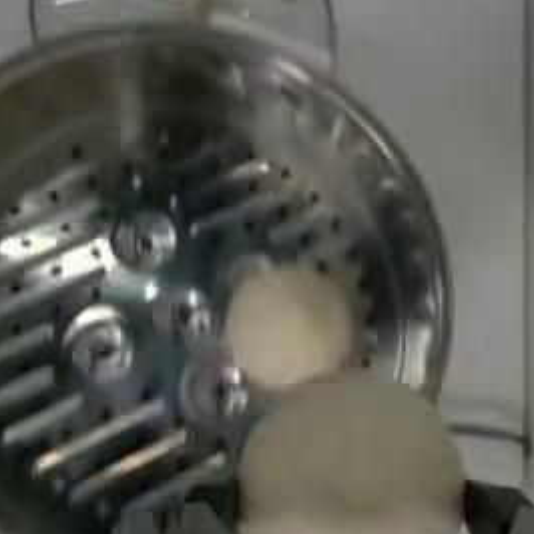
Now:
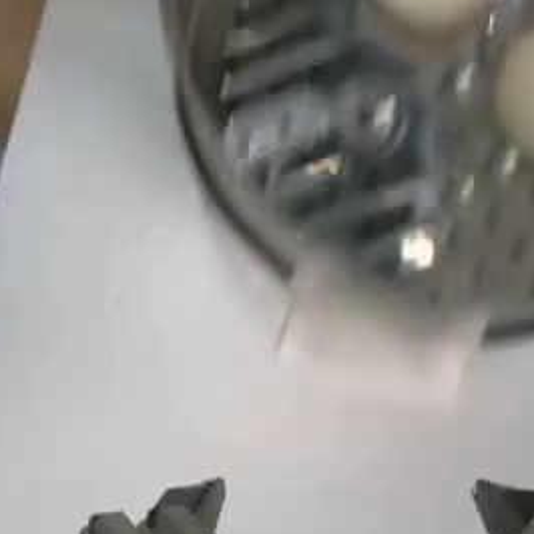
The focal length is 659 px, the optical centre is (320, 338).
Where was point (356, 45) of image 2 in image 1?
[96, 284]
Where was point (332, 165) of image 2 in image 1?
[66, 405]
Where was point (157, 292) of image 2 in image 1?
out of view
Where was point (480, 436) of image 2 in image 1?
out of view
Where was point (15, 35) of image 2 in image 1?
out of view
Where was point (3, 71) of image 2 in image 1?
out of view
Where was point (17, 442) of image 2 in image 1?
out of view
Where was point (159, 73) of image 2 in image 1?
out of view
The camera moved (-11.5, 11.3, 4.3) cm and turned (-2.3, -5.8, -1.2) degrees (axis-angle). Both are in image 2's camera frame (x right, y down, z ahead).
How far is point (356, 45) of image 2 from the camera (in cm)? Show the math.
In image 1: (96, 284)
Lens distortion: small
With the camera's turn undone = (96, 284) rotated by (2.3, 5.8, 1.2) degrees = (169, 255)
Parallax in y = 255 − 45 = 210 px
Pixels from centre = 255 − 338 = -83 px
Depth = (focal length × move down − pixels from centre × move ahead) ÷ parallax = (659 × 11.3 − (-83) × 4.3) ÷ 210 = (7446.7 − (-356.9)) ÷ 210 = 7803.6 ÷ 210 = 37.2 cm
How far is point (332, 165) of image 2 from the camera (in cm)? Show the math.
In image 1: (66, 405)
Lens distortion: small
With the camera's turn undone = (66, 405) rotated by (2.3, 5.8, 1.2) degrees = (140, 372)
Parallax in y = 372 − 165 = 207 px
Pixels from centre = 372 − 338 = 34 px
Depth = (focal length × move down − pixels from centre × move ahead) ÷ parallax = (659 × 11.3 − 34 × 4.3) ÷ 207 = (7446.7 − 146.2) ÷ 207 = 7300.5 ÷ 207 = 35.3 cm
